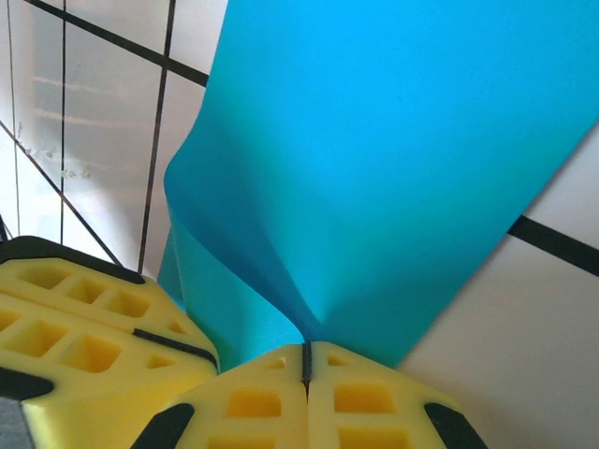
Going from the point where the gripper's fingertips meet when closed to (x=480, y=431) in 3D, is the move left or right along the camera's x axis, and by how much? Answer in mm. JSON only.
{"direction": "right", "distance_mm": 36}

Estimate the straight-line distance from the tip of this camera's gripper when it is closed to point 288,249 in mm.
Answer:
30

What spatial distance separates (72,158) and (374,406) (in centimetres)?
20.8

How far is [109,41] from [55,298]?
0.12 meters

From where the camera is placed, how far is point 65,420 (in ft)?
0.24

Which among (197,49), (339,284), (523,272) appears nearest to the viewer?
(523,272)

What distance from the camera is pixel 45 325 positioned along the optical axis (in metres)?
0.09

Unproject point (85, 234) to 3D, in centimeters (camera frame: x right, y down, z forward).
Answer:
(-12.2, 0.3, 20.9)

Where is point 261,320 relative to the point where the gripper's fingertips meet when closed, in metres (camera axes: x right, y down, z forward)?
(-0.013, -0.007, 0.016)

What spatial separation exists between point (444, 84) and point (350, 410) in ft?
0.22

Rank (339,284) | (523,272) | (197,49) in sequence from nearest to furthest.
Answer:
(523,272) < (339,284) < (197,49)

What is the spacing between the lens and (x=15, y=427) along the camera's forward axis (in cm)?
7.0

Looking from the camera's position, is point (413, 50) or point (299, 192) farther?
point (299, 192)

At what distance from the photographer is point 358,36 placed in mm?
81

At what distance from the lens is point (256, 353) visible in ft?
0.37

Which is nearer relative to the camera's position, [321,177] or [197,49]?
[321,177]

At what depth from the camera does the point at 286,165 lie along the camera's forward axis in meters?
0.10

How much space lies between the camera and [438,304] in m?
0.08

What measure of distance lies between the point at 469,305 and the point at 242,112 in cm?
7.9

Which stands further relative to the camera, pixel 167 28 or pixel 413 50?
pixel 167 28

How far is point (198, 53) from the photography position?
118 millimetres

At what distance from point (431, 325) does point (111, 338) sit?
0.07 metres

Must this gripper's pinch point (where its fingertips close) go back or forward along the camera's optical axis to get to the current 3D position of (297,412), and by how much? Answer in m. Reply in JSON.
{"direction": "back", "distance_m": 0.032}

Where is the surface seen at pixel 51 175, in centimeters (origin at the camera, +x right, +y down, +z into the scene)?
(-15.8, -3.4, 23.4)

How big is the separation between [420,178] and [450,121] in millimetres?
12

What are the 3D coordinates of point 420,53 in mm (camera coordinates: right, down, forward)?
(24, -35, 73)

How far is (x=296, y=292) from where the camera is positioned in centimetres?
10.2
